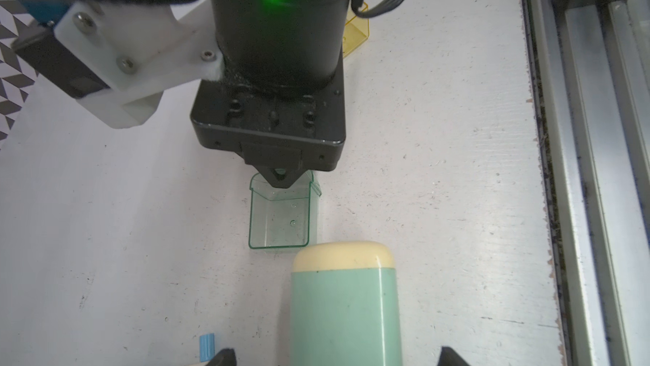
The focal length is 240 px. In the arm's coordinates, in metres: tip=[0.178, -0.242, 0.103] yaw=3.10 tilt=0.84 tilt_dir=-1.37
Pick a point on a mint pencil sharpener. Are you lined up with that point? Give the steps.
Mint pencil sharpener: at (345, 321)
Going straight down, the gripper lands at: (337, 345)
Gap right in the picture ≈ 0.005 m
Gap up in the picture ≈ 0.010 m
Picture right, in the arm's axes = (cos(yaw), sin(yaw)) = (cos(3.10), sin(3.10)) = (-0.999, 0.042)
Picture up, in the arm's axes = (-sin(yaw), cos(yaw)) = (-0.042, -0.999)
Move = gap right × picture right + gap up × picture up = 0.005 × (-0.999, 0.042) + 0.010 × (-0.042, -0.999) = (-0.005, -0.010) m
Goal = tip + move = (0.178, -0.242) + (-0.005, -0.010) = (0.173, -0.252) m
Length of the move = √((-0.005)² + (-0.010)²) = 0.011 m
Lined up (within 0.02 m)? 0.011 < 0.02, so yes
